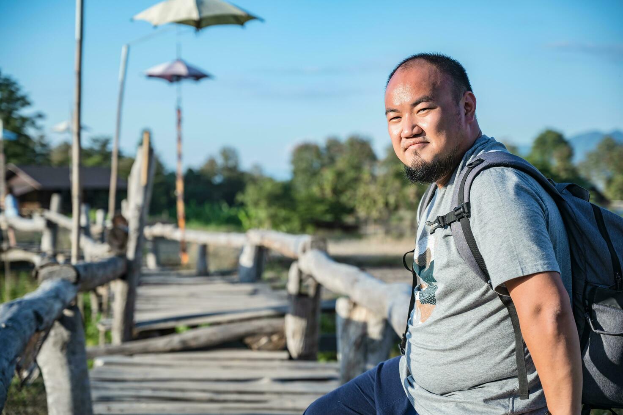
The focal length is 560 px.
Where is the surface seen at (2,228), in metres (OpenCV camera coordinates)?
(-7.30, 0.50, 13.17)

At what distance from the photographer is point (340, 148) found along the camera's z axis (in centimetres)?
3803

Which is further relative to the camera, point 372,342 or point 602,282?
point 372,342

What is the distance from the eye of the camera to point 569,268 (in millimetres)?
1206

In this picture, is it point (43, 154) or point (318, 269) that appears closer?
point (318, 269)

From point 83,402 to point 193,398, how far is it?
104cm

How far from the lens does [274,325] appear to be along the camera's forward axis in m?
5.23

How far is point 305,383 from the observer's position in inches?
159

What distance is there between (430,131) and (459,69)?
179 millimetres

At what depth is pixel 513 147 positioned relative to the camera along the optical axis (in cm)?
808

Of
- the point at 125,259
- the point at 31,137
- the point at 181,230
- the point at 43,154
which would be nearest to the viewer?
the point at 125,259

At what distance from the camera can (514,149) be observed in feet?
24.4

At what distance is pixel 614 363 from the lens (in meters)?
1.18

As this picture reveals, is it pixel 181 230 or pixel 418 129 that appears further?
pixel 181 230

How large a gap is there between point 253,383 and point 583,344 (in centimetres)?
317

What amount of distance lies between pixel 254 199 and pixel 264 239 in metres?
12.5

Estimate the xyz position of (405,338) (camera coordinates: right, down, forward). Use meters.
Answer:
(0.28, 0.38, 1.63)

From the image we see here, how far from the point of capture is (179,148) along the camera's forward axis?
1021 cm

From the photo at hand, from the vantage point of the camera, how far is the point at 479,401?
4.15 feet

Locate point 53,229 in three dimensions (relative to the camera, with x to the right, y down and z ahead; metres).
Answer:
(-5.26, 0.44, 11.40)

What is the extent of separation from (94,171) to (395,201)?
50.6 feet

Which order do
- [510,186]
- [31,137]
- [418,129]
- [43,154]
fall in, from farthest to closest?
[43,154], [31,137], [418,129], [510,186]

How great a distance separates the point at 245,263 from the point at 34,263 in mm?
6249
